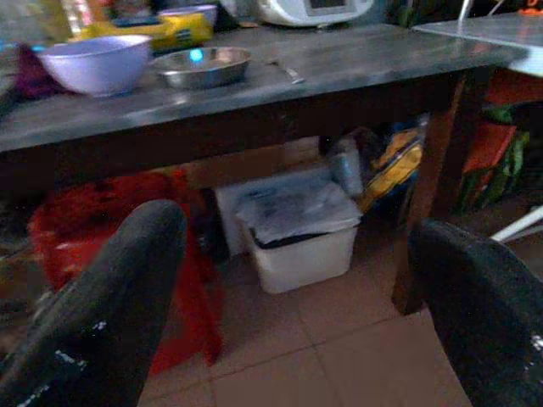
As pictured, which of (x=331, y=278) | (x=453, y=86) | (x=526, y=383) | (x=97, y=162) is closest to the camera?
(x=526, y=383)

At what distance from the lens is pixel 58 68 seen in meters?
0.449

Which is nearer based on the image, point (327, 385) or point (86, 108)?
point (86, 108)

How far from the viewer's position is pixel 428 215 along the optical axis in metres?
0.773

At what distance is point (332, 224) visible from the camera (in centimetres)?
96.5

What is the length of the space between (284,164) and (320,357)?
1.940 ft

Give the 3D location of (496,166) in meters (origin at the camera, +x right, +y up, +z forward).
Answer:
(0.773, 0.126, 1.189)

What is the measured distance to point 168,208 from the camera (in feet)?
0.297

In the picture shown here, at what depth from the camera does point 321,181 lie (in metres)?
1.112

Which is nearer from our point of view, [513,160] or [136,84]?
[136,84]

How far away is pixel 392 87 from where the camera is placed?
0.541 meters

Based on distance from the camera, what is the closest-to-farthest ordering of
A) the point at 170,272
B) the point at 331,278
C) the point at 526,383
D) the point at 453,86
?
the point at 526,383 → the point at 170,272 → the point at 453,86 → the point at 331,278

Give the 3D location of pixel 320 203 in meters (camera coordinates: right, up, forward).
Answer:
(0.133, -0.004, 1.014)

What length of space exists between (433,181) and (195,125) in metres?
0.517

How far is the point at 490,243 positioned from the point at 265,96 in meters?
0.424

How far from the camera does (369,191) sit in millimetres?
1119

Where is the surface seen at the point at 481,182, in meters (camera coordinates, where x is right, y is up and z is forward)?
(0.725, 0.070, 1.198)

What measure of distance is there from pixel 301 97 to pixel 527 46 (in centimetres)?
43.0

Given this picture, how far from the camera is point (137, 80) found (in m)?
0.502

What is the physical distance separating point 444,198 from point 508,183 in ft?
2.522

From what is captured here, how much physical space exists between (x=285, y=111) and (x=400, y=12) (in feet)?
2.771

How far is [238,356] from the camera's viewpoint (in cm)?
93.7

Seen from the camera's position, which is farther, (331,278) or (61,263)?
(331,278)
